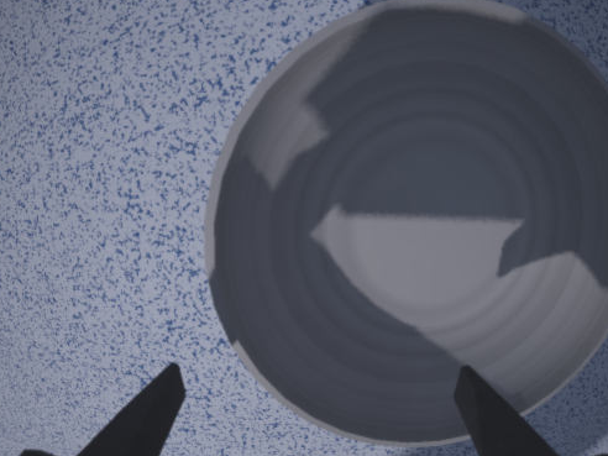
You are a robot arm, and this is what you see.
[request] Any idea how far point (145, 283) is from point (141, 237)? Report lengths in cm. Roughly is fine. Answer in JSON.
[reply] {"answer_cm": 2}
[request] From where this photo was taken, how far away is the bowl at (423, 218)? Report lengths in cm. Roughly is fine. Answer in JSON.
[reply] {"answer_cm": 13}
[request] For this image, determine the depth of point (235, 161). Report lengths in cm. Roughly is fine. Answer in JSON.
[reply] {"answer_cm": 10}
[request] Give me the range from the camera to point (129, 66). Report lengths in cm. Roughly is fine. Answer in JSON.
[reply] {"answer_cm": 13}
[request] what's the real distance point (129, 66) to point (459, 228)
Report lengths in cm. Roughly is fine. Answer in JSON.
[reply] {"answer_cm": 15}
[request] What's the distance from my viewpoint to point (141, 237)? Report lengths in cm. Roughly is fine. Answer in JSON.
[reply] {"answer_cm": 14}
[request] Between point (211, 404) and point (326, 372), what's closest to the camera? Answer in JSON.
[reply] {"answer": "point (326, 372)"}
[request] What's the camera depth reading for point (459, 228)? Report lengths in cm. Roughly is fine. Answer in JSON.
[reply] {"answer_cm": 13}
